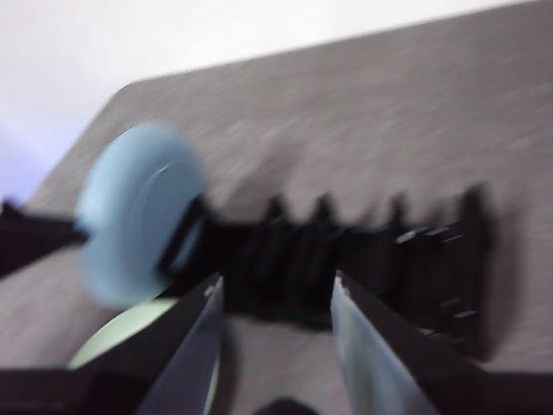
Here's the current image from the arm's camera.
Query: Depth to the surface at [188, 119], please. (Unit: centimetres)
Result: 79.8 cm
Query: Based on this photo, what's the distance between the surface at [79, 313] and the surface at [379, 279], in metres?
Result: 0.400 m
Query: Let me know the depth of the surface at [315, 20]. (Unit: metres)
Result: 0.748 m
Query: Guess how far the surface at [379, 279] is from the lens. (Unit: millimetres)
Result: 403 mm
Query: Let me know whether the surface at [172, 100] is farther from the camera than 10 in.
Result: yes
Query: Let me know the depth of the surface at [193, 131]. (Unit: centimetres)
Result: 76.2 cm
